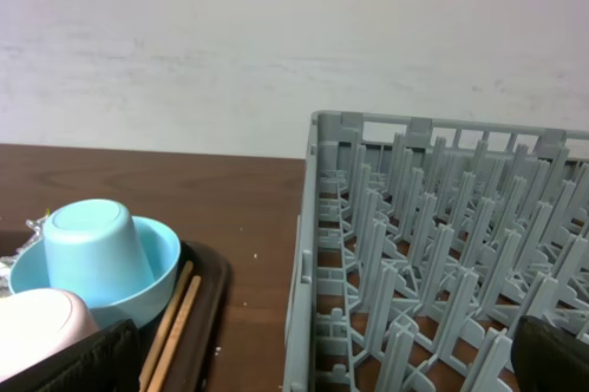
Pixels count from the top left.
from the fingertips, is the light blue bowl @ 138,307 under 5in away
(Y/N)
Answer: N
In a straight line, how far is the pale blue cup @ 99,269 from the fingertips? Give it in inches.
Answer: 8.9in
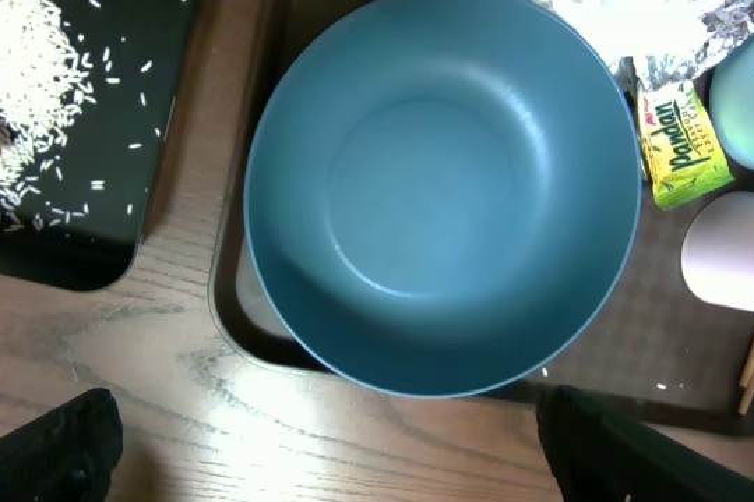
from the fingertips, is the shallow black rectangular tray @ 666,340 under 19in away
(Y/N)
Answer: Y
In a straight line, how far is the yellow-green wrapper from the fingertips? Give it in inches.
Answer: 11.3in
